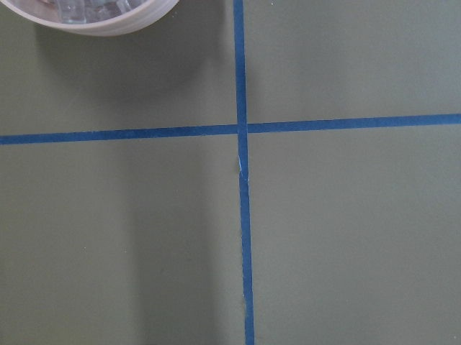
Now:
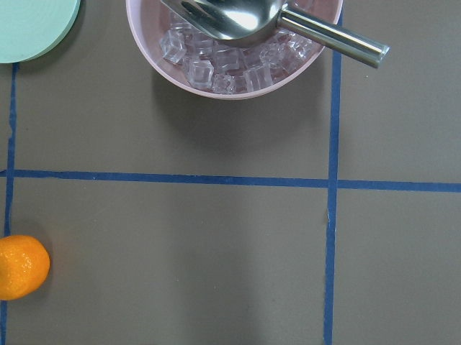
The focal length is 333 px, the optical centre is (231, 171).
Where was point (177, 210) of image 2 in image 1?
[77, 171]
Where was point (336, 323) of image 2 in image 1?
[256, 278]
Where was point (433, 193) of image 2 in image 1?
[350, 131]
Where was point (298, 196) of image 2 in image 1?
[206, 145]
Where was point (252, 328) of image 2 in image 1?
[168, 291]
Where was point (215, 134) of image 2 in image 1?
[110, 83]
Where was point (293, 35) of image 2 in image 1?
out of view
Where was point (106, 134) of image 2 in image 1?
out of view
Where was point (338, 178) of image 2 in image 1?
[248, 122]
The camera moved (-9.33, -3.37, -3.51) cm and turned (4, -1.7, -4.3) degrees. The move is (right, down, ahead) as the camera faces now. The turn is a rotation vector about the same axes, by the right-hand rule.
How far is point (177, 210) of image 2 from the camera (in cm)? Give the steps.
In image 1: (77, 171)
Lens distortion: small
Without the rotation = (77, 171) rotated by (-4, 1.7, 4.3) degrees = (88, 183)
Disparity in x = 88 - 177 = -89 px
Pixels from centre = 88 - 231 = -143 px
Depth = (focal length × move right - pixels from centre × move ahead) / disparity = (333 × (-9.33) - (-143) × (-3.51)) / (-89) = (-3106.89 - 501.93) / (-89) = -3608.82 / (-89) = 40.5 cm
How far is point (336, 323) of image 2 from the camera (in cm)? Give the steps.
In image 1: (256, 278)
Lens distortion: small
Without the rotation = (256, 278) rotated by (-4, 1.7, 4.3) degrees = (258, 307)
Disparity in x = 258 - 336 = -78 px
Pixels from centre = 258 - 231 = 27 px
Depth = (focal length × move right - pixels from centre × move ahead) / disparity = (333 × (-9.33) - 27 × (-3.51)) / (-78) = (-3106.89 - (-94.77)) / (-78) = -3012.12 / (-78) = 38.6 cm
